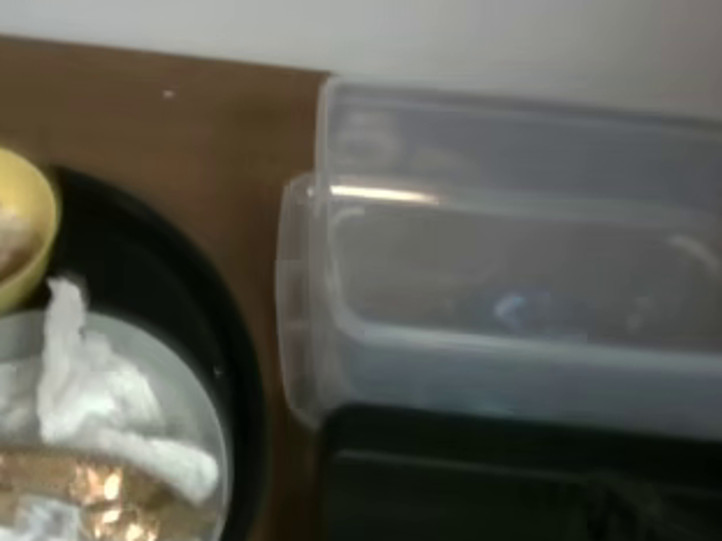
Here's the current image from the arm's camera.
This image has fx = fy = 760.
> farther from camera: pixel <193, 416> or pixel <298, 105>?
pixel <298, 105>
> From where this photo was taken, how far away is pixel <100, 96>? Give it in metres. Just the number.
0.551
> How far do you reckon pixel <49, 370> is from pixel <298, 105>? Give it in metres. Just the number.
0.312
